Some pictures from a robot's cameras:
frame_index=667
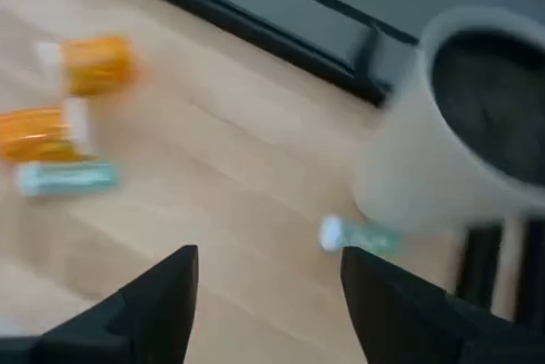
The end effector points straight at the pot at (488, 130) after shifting 13.0 cm right and 2.1 cm up.
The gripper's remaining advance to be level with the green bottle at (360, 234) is 17.8 cm.
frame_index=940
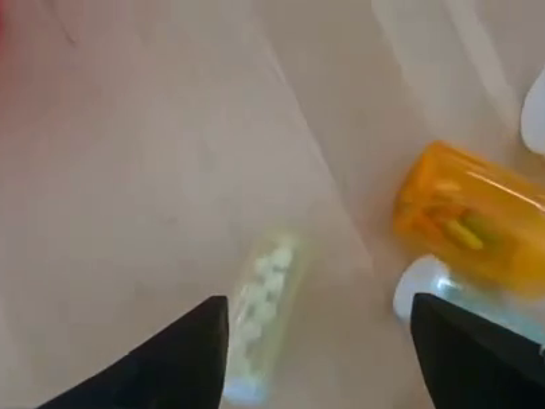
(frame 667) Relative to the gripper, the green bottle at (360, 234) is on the right.
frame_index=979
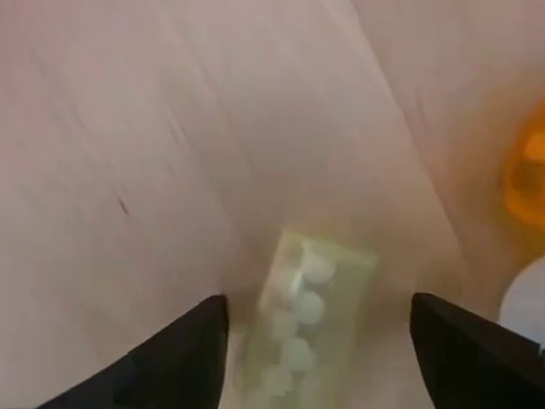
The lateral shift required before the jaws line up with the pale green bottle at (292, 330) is 0.9 cm left.
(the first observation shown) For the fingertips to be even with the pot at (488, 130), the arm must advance 10.8 cm.
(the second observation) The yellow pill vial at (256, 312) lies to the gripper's left.
